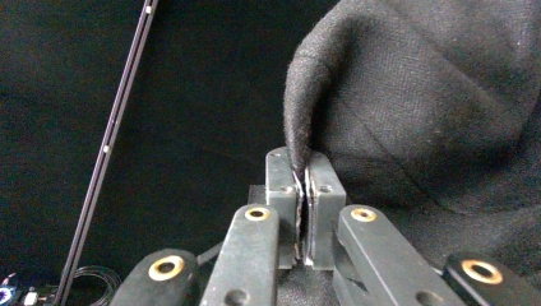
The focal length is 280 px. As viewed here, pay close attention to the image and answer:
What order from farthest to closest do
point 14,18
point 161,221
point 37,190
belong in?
point 161,221 → point 37,190 → point 14,18

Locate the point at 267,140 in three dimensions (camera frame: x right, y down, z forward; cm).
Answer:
(-1.3, -5.6, 132.0)

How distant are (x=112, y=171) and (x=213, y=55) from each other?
2.063ft

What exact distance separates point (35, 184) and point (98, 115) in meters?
0.350

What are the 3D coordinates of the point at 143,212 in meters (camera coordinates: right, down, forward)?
(-0.560, 0.264, 1.223)

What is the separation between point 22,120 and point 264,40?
95.0cm

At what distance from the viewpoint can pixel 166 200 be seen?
4.082 feet

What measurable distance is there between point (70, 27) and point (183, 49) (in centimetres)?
37.2

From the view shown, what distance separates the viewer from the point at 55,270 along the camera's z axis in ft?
3.727

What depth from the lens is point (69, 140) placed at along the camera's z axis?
102.8 cm

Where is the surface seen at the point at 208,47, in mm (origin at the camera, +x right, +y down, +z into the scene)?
(-249, -427, 1125)

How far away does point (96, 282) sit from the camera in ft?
4.058

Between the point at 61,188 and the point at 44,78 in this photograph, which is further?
the point at 61,188

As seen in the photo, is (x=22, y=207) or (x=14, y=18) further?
(x=22, y=207)

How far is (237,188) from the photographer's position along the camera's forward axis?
1342 mm

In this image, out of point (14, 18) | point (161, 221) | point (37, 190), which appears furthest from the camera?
point (161, 221)

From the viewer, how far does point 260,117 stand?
127.9cm

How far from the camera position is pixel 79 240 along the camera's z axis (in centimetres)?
107.3

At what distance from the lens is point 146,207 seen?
1220 mm

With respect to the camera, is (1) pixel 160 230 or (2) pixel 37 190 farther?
(1) pixel 160 230

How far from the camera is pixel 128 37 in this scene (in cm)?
100.6

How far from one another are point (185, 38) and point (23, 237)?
998 millimetres

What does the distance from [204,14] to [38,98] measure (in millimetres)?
670
